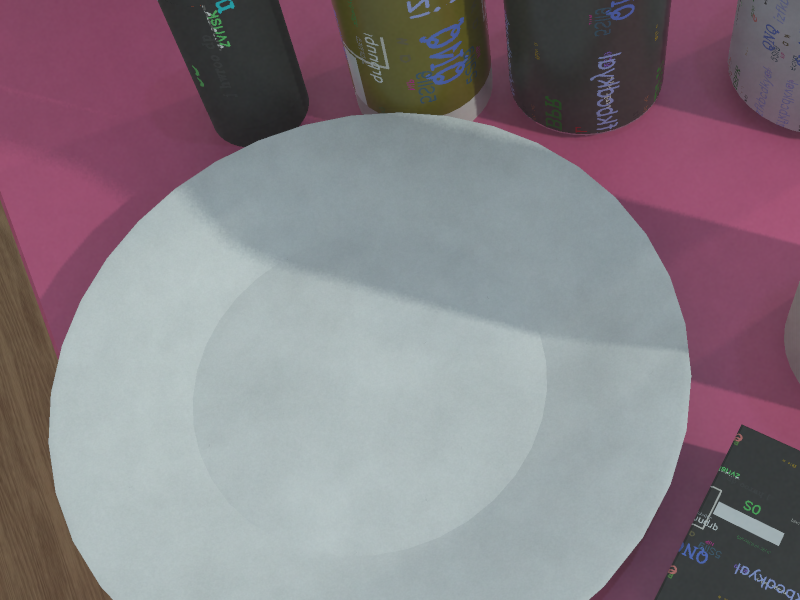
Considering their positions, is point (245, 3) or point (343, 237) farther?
point (343, 237)

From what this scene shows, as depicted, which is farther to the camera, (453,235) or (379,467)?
(453,235)

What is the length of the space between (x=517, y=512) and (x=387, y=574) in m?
0.06

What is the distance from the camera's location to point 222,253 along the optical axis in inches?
19.04

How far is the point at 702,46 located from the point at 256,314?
256 mm

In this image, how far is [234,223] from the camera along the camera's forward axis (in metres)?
0.49

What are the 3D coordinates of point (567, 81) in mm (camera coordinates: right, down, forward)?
(74, -97, 468)

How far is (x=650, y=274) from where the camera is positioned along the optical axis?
0.43 metres

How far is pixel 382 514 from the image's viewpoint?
41.4 cm

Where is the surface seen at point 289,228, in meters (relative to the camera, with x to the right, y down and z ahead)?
(-0.051, -0.033, 0.488)

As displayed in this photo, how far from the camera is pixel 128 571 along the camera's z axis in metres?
0.40

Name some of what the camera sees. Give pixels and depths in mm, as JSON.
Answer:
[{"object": "plate", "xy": [372, 376], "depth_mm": 446}]

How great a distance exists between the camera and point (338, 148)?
1.625 ft

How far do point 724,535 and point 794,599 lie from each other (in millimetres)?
30

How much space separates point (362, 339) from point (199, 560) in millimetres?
115

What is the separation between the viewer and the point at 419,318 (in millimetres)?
458

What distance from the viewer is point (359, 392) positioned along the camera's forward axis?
44.3 cm

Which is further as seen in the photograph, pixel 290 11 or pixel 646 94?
pixel 290 11
